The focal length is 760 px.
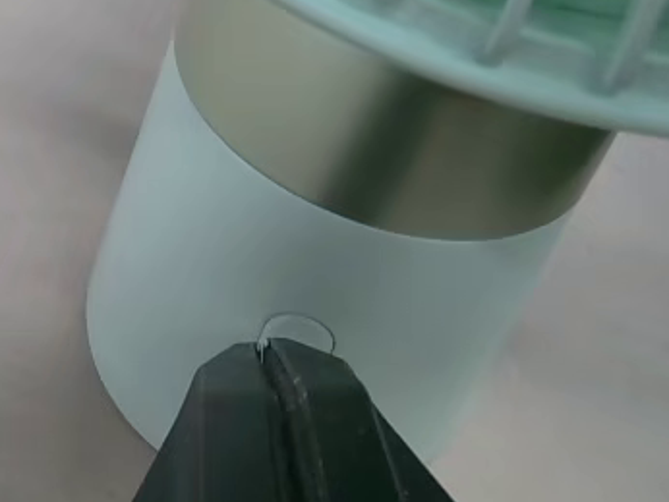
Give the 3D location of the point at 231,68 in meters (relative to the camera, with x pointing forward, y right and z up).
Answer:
(0.098, -0.013, 0.023)

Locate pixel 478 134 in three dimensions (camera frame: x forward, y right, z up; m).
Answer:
(0.093, 0.016, 0.013)

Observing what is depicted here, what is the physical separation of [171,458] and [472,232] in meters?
0.052

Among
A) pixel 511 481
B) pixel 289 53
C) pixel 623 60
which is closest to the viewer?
pixel 623 60

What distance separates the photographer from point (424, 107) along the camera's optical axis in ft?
0.296

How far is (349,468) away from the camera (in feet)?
0.215

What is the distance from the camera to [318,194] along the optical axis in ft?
0.319

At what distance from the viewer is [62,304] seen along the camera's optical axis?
0.470ft

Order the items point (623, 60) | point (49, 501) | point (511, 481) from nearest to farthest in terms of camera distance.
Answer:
point (623, 60) → point (49, 501) → point (511, 481)

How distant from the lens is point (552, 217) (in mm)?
109

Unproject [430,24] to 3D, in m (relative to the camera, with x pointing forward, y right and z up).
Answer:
(0.068, 0.008, 0.019)

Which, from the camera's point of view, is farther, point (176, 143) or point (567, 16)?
point (176, 143)

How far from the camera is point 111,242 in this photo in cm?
12.5

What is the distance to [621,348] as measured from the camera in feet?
0.633

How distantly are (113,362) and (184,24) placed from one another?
5.7 centimetres

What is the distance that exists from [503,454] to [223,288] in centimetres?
7.8

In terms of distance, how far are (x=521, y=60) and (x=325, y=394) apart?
3.8cm

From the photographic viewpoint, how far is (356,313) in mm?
106

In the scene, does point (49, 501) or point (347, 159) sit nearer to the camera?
point (347, 159)

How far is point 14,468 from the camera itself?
0.117 m

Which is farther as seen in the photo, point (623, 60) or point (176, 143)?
point (176, 143)
